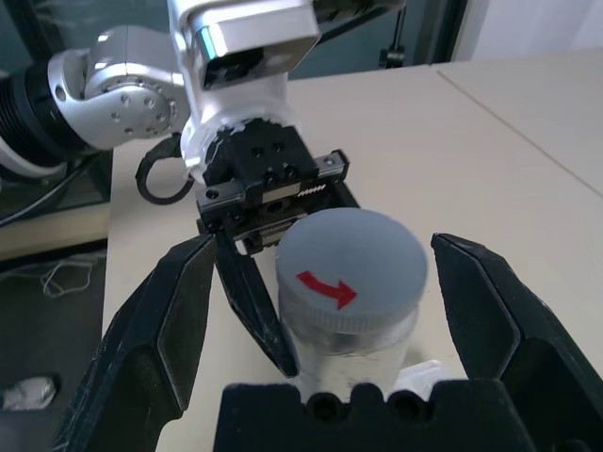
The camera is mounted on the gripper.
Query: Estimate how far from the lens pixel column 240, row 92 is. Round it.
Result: Relative to the camera, pixel column 240, row 92 sits at a depth of 18 centimetres.
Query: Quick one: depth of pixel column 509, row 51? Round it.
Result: Looking through the camera, pixel column 509, row 51 is about 169 centimetres away.
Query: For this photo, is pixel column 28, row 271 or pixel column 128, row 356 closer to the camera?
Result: Out of pixel column 28, row 271 and pixel column 128, row 356, closest to the camera is pixel column 128, row 356.
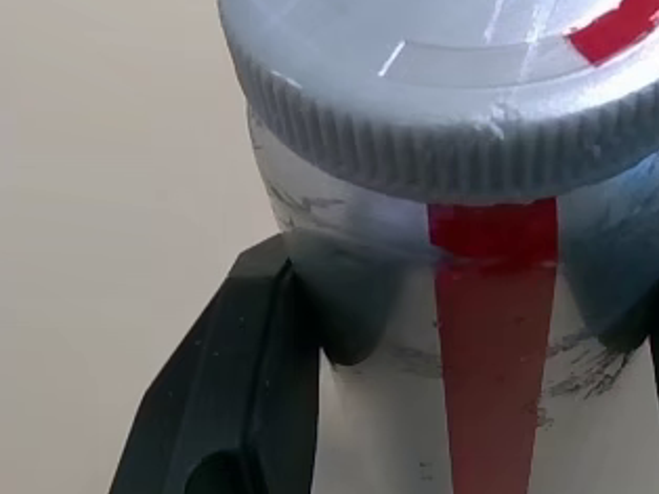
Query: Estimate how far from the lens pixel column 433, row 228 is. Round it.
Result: Relative to the camera, pixel column 433, row 228 sits at a depth of 8 centimetres.
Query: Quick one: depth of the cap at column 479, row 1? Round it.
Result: Looking through the camera, the cap at column 479, row 1 is about 7 centimetres away.
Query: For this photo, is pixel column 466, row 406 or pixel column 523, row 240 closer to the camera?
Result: Out of pixel column 466, row 406 and pixel column 523, row 240, closest to the camera is pixel column 523, row 240.
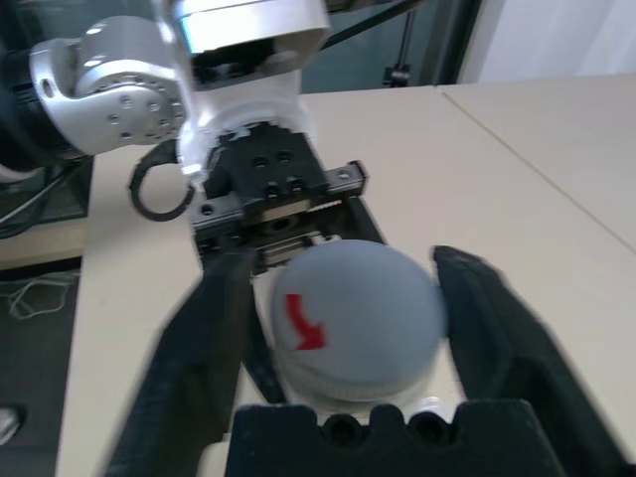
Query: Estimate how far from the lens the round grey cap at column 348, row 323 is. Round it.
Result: Relative to the camera, the round grey cap at column 348, row 323 sits at a depth of 11 centimetres.
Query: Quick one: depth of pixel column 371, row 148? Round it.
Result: Looking through the camera, pixel column 371, row 148 is about 61 centimetres away.
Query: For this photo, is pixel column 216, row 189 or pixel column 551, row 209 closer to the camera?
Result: Out of pixel column 216, row 189 and pixel column 551, row 209, closest to the camera is pixel column 216, row 189.
